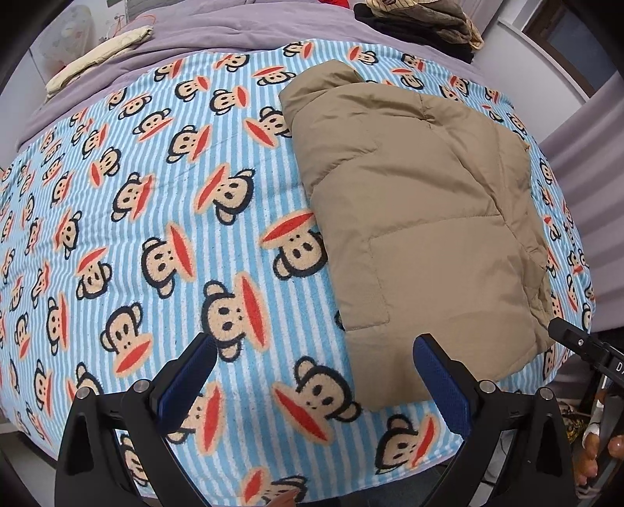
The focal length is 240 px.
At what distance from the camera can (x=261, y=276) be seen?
244 mm

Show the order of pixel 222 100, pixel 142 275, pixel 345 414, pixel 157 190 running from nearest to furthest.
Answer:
1. pixel 345 414
2. pixel 142 275
3. pixel 157 190
4. pixel 222 100

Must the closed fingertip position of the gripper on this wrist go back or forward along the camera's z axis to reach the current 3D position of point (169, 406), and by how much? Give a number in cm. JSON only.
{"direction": "back", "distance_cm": 7.0}

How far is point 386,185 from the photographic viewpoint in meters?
0.163

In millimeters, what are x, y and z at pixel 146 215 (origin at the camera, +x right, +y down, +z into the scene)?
(-215, -66, 248)

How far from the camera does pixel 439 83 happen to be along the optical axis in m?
0.404

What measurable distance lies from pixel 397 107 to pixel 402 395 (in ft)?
0.827

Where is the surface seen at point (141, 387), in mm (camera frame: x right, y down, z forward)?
(-62, 43, 61)

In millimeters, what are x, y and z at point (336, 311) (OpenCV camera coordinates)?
(23, 45, 241)

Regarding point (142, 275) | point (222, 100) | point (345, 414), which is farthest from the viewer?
point (222, 100)

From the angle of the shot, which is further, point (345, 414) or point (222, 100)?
point (222, 100)

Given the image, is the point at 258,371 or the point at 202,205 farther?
the point at 202,205

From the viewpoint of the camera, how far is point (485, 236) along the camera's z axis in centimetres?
14.8

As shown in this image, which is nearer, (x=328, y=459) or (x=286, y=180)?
(x=328, y=459)

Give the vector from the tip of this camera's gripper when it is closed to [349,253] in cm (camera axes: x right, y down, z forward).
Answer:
(2.5, -4.4, 4.1)

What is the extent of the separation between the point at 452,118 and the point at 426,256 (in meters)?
0.159

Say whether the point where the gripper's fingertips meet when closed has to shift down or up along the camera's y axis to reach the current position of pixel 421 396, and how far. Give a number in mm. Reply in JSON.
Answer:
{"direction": "down", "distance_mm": 62}

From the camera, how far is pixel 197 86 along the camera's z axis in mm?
318

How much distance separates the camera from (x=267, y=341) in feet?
0.727

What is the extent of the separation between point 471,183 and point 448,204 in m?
0.038

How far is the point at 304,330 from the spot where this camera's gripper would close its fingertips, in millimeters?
104

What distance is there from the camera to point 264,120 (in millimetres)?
305

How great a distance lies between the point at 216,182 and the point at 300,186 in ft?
0.348

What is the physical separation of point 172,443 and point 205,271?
184mm

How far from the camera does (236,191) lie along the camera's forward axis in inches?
10.43

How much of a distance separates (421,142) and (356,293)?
0.448ft

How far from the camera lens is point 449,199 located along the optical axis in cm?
15.5
